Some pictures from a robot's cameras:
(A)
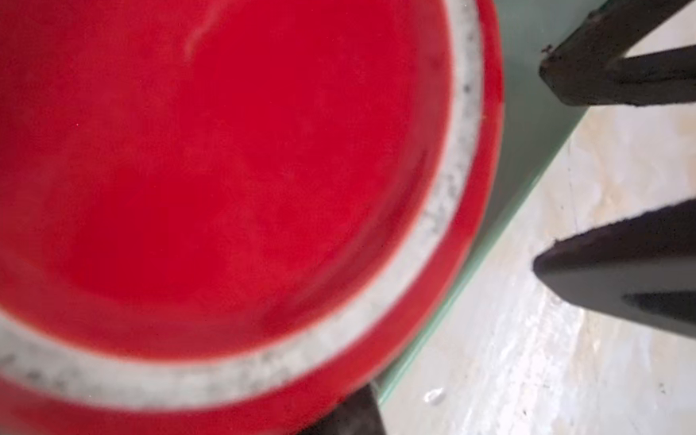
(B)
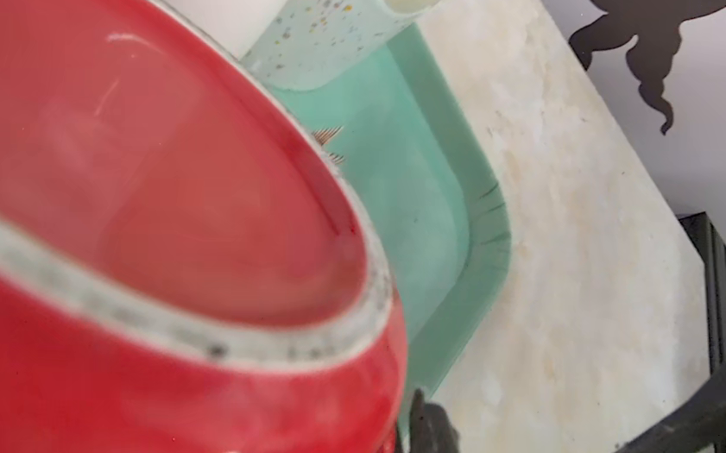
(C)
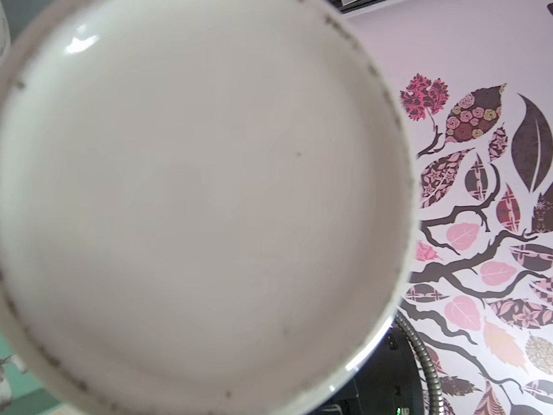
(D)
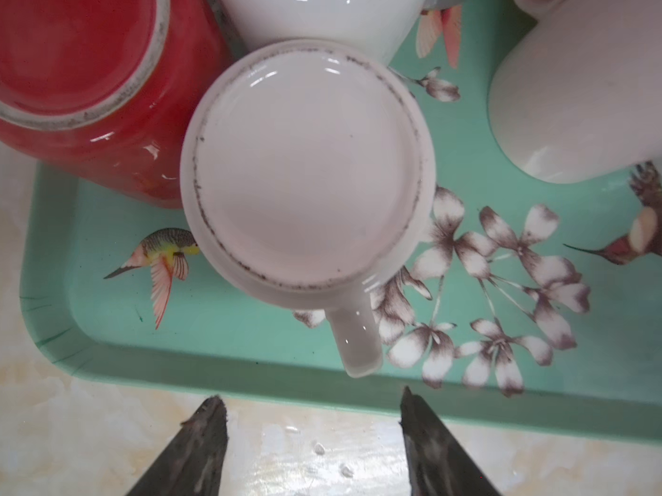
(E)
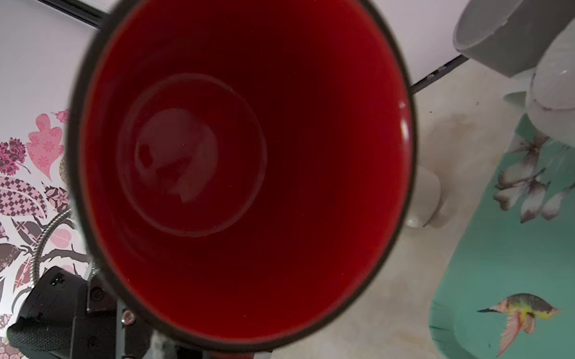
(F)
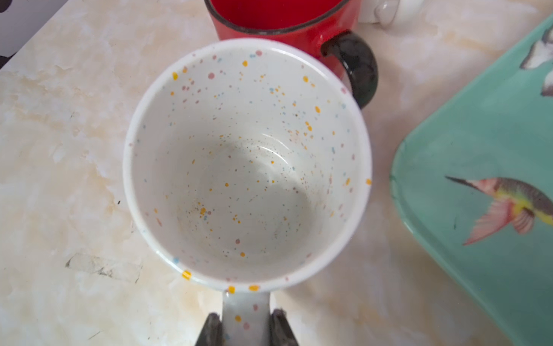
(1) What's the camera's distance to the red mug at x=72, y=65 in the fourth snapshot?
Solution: ~85 mm
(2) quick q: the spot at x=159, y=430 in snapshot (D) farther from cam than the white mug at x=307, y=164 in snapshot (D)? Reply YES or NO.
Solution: YES
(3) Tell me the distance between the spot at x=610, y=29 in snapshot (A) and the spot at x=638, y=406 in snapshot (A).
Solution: ~101 mm
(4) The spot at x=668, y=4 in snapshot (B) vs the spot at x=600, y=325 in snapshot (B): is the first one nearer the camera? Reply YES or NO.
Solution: NO
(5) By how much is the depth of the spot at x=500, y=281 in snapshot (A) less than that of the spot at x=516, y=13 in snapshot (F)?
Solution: 50 mm
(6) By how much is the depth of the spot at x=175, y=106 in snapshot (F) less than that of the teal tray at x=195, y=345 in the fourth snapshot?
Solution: 66 mm
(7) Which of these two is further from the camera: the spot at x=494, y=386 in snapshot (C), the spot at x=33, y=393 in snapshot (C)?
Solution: The spot at x=494, y=386 in snapshot (C)
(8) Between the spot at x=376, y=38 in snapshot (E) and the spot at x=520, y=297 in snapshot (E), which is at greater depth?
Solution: The spot at x=520, y=297 in snapshot (E)
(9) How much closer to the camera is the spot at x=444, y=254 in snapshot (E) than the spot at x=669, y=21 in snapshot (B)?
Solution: 137 mm
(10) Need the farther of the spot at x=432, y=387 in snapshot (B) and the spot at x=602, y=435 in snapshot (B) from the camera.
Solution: The spot at x=602, y=435 in snapshot (B)
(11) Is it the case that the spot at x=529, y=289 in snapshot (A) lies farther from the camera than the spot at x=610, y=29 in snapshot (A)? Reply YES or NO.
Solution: YES
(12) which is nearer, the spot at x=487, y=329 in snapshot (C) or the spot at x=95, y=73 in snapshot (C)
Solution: The spot at x=95, y=73 in snapshot (C)
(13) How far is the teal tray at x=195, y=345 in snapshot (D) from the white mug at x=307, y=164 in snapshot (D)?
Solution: ~127 mm
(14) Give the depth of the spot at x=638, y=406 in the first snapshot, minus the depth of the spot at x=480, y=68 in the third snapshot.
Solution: -507 mm
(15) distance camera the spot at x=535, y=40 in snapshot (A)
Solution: ~166 mm
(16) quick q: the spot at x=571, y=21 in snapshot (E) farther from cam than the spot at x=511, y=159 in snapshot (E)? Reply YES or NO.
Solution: NO
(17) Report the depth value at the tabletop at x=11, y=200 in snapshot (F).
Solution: ~214 mm
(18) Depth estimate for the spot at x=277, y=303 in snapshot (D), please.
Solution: ~96 mm
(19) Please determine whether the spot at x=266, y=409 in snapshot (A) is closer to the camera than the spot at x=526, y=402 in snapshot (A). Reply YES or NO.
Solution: YES
